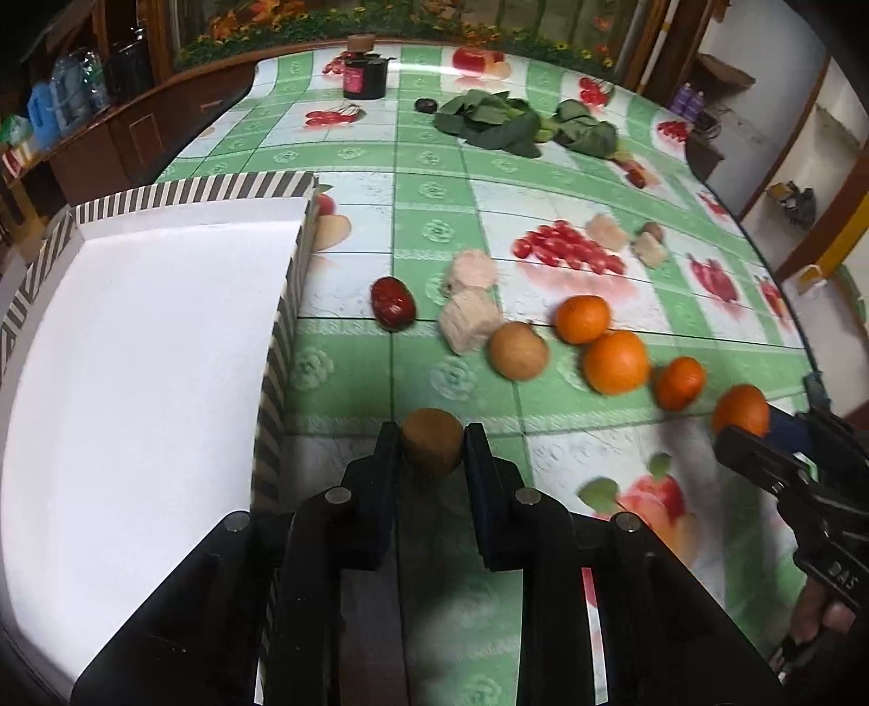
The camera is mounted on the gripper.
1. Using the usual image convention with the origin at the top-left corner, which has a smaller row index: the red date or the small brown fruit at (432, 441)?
the red date
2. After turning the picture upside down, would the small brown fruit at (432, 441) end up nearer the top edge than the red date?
yes
